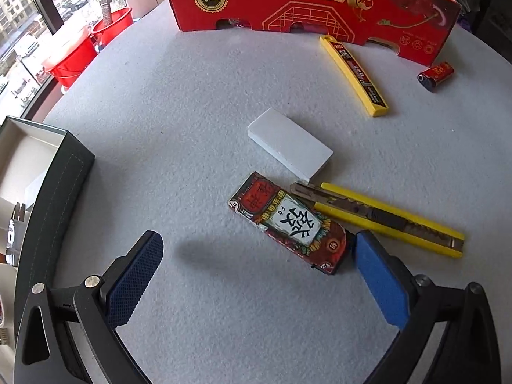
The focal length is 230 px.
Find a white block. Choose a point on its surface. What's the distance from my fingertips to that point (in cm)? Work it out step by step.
Where the fingertips would meet: at (256, 227), depth ≈ 13.1 cm
White block: at (290, 143), depth ≈ 12.8 cm
Forward = object depth - fingertip depth = 12.8 - 13.1 = -0.3 cm
Right of the fingertips ≈ 1.9 cm
Down from the fingertips ≈ -4.9 cm
Distance = √(forward² + right² + down²) = √((-0.3)² + 1.9² + (-4.9)²) = 5.3 cm
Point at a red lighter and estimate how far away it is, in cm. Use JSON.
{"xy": [436, 75], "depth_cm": 15.6}
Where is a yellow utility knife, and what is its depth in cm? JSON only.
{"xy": [384, 215], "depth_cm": 10.8}
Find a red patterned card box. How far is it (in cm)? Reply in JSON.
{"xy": [292, 223], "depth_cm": 10.7}
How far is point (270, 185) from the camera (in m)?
0.115
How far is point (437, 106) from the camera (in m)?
0.151
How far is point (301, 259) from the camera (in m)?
0.109
